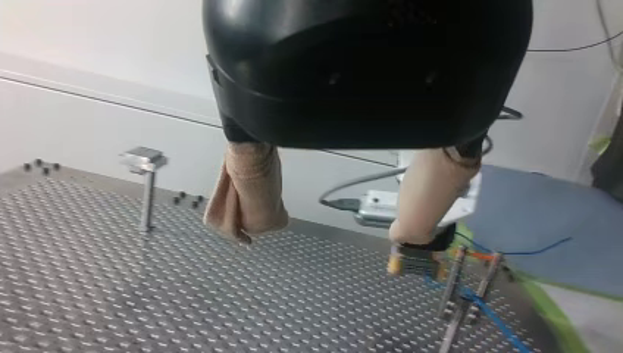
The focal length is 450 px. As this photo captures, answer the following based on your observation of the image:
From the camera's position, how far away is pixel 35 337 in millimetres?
380

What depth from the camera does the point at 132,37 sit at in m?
1.271

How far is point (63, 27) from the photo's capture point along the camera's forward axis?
1270 mm

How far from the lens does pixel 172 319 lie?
1.458 feet

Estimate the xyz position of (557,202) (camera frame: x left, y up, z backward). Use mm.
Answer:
(-583, -29, -1085)

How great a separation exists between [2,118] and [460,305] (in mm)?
1252

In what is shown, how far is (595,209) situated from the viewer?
3.566ft

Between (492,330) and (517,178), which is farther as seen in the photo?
(517,178)

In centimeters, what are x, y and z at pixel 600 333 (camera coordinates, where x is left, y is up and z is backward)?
(-39.0, -19.6, -61.4)

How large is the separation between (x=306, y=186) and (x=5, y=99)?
31.42 inches

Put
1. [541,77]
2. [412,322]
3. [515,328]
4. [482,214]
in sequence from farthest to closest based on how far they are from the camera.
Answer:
[541,77] > [482,214] > [515,328] > [412,322]

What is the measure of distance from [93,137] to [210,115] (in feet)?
1.013

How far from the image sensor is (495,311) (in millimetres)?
608

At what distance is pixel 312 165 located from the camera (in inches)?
46.40

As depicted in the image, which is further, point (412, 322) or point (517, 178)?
point (517, 178)

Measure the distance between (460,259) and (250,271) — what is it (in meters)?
0.301

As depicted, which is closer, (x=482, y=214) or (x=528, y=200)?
(x=482, y=214)

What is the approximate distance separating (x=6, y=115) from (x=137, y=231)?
82.3 centimetres

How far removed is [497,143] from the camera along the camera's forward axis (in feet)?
4.394

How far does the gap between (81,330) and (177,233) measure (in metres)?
0.226

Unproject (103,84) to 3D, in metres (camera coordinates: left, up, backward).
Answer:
(0.579, 0.287, -1.218)

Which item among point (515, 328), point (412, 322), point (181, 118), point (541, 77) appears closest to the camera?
point (412, 322)

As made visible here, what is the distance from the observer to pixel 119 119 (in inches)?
45.21
